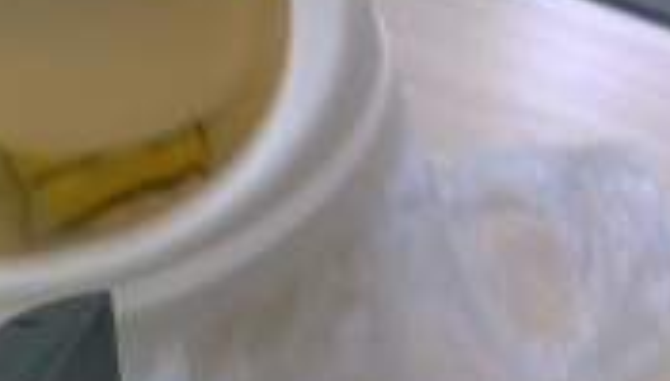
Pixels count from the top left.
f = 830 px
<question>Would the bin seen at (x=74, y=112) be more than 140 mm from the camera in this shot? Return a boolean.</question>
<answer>True</answer>
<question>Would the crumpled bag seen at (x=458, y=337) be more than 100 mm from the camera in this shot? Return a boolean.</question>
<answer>True</answer>
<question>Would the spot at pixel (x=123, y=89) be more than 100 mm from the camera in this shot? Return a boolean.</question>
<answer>True</answer>
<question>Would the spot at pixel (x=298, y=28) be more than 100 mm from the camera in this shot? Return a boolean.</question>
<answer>True</answer>
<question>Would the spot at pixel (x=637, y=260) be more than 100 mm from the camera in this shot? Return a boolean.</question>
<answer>True</answer>
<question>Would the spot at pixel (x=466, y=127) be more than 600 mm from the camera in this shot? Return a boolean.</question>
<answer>False</answer>
